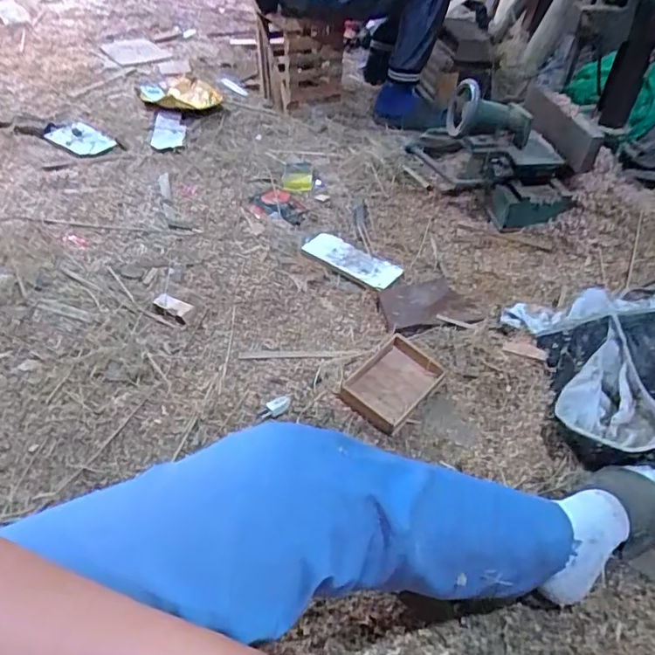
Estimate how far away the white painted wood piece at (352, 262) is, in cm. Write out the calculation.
Edge pixels: (307, 240), (395, 281)
Physical size ~ 20.8 cm
Size in the image = sqrt((395 - 307)**2 + (281 - 240)**2) = 97 px
Focal length ~ 540 px
Depth = focal length * physical size / size in the image = 540 * 20.8 / 97 = 115.8 cm
